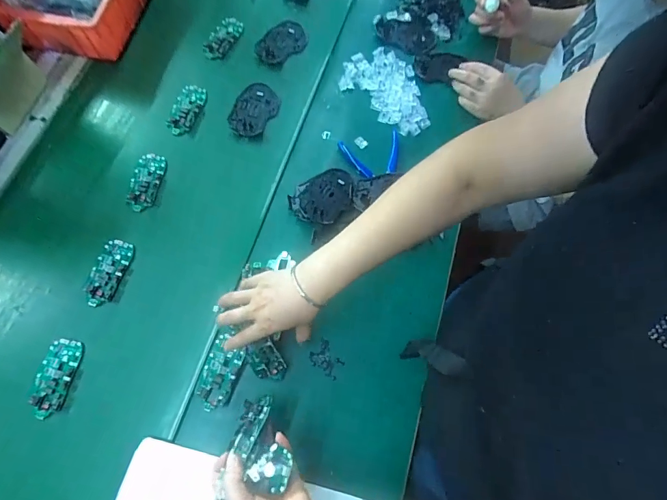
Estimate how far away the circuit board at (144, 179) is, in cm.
61.8
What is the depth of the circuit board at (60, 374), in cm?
51.8
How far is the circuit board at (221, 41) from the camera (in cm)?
72.4
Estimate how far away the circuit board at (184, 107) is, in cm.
66.5
